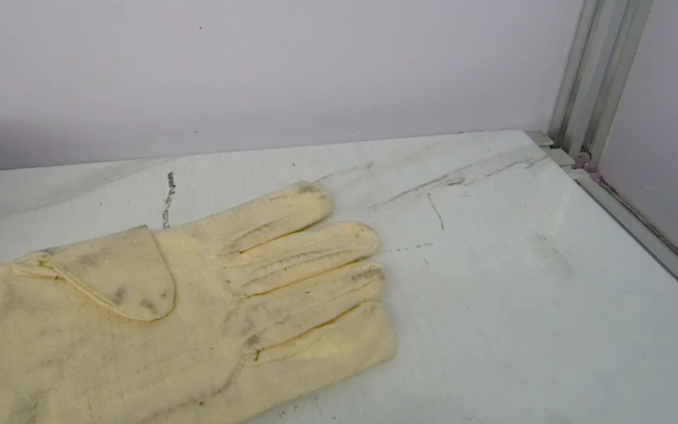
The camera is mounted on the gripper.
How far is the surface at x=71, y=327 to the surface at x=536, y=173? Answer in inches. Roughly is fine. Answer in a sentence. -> The real-world distance between the surface at x=71, y=327 and the surface at x=536, y=173 is approximately 13 in.
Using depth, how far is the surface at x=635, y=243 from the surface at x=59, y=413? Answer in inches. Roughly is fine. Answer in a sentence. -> The real-world distance between the surface at x=635, y=243 and the surface at x=59, y=413 is approximately 13 in.
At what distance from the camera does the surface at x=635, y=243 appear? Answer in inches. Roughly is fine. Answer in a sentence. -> Along the camera's viewing axis, the surface at x=635, y=243 is 14 in out.
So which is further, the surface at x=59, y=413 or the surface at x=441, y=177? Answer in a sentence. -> Looking at the surface at x=59, y=413 and the surface at x=441, y=177, the one further back is the surface at x=441, y=177.
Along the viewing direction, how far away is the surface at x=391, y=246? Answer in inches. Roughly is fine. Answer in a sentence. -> In this image, the depth of the surface at x=391, y=246 is roughly 13 in.
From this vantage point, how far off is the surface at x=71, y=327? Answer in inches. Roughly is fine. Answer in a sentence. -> In camera coordinates, the surface at x=71, y=327 has a depth of 10 in.
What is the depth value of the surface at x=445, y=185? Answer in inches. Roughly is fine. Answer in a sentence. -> Along the camera's viewing axis, the surface at x=445, y=185 is 15 in out.
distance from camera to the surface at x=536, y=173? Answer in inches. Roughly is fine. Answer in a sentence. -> The distance between the lens and the surface at x=536, y=173 is 16 in.
